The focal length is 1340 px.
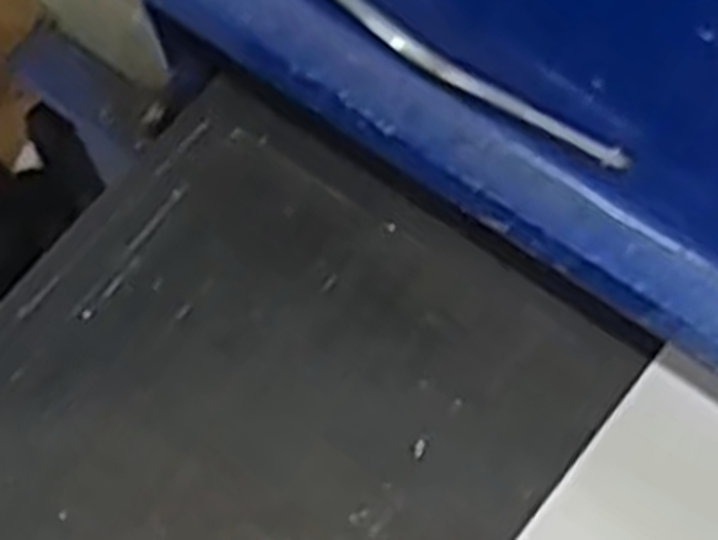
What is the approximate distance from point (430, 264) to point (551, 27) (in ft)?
0.695

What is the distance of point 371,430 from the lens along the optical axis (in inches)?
23.31

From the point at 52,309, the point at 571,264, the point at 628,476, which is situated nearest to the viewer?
the point at 571,264

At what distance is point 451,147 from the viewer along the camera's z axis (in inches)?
19.51

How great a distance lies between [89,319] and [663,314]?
0.287 m

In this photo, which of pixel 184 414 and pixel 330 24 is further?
pixel 184 414

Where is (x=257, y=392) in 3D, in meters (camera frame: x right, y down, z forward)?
(-0.046, 0.056, 0.609)

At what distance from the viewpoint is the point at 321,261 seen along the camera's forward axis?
63.7cm

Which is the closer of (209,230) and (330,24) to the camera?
(330,24)

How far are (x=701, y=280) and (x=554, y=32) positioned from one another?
0.333 ft

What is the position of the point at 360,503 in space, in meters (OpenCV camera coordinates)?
(0.001, 0.101, 0.578)

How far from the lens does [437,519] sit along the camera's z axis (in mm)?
570

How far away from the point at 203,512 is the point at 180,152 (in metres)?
0.185

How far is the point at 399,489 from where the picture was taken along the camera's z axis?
22.77 inches

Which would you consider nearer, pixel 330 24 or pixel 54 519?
pixel 330 24

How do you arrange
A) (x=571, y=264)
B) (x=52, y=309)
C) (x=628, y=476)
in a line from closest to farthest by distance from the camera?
(x=571, y=264)
(x=628, y=476)
(x=52, y=309)

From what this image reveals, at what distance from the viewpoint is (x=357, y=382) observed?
0.604 meters

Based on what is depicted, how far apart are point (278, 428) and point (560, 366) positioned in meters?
0.128

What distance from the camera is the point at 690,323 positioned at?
463 millimetres

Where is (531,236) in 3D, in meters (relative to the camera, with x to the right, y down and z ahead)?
(0.063, -0.012, 0.486)

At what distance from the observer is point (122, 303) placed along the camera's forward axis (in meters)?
0.637

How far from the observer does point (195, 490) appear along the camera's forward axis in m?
0.589

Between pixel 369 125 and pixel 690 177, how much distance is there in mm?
132
